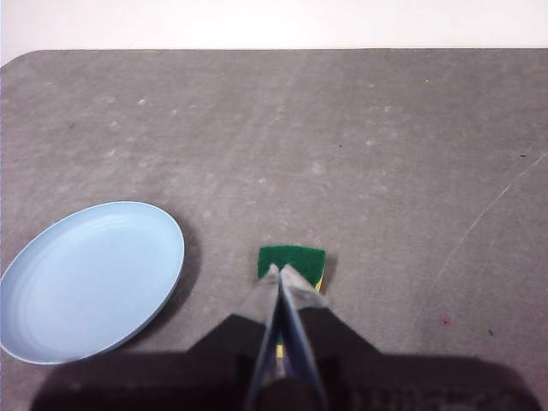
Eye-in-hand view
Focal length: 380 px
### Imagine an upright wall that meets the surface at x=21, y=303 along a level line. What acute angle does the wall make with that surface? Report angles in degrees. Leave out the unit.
66

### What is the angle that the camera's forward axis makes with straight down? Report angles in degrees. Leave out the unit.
44

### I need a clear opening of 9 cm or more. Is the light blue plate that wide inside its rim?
Yep.

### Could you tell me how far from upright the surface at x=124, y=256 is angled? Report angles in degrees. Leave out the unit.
89

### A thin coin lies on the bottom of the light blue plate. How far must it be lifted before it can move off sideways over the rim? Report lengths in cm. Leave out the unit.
2

